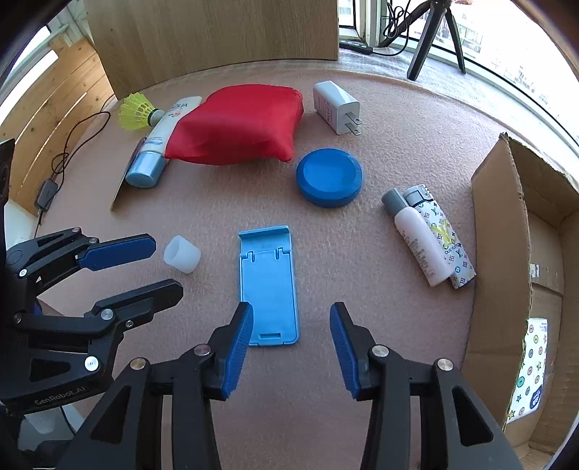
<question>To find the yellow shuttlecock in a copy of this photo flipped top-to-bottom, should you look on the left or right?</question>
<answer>Left.</answer>
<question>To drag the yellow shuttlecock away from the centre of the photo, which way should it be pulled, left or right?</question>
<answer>Left.</answer>
